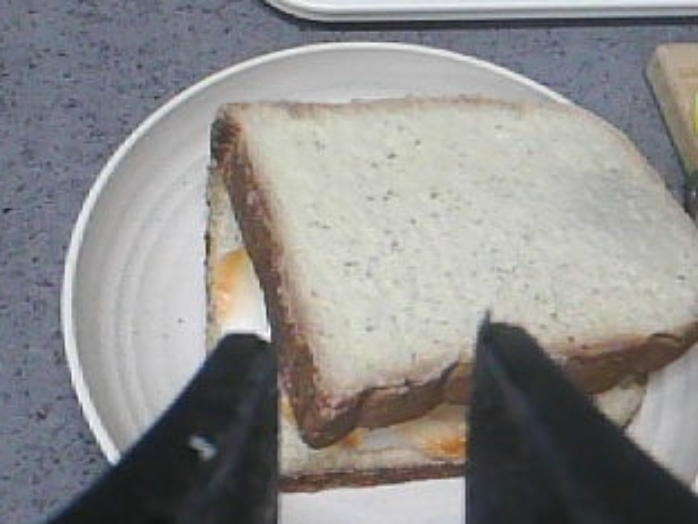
Where along the depth axis is the bread located at <459, 238>, counting from the camera? Reply in plain English. Its depth is about 312 mm.
Along the viewing direction, how far away is the round white plate located at <135, 305>? Reply in plain English. Estimated at 336 mm.
Camera distance of the sandwich located at <403, 440>? Reply in plain English. 309 mm from the camera.
I need to know if point <629, 86> is closer than 600 mm to the camera. Yes or no? Yes.
If I'm looking through this camera, how far away is point <468, 133>? Reply in plain English. About 343 mm from the camera.
